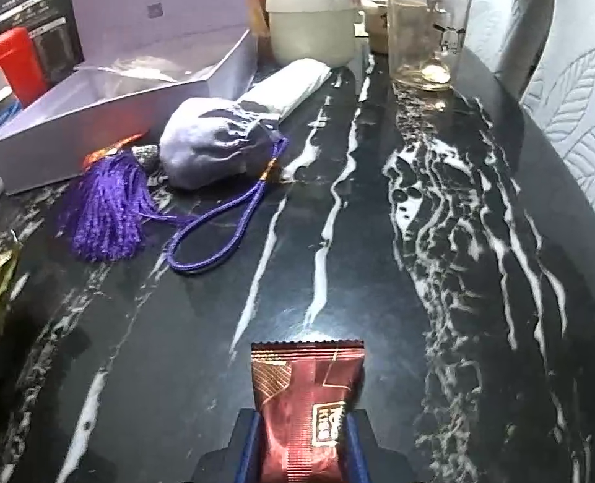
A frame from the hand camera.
Input: Relative to the spot at (x=181, y=444), how far back does the spot at (x=276, y=290) sit? Report lengths in centimeters.
Output: 5.2
Input: Depth of the spot at (x=86, y=166) from the viewer? Report lengths in centimeters.
Output: 23.0
Input: Find the distance between the spot at (x=278, y=264) and the camera. Report lengths in centimeters.
Output: 18.3
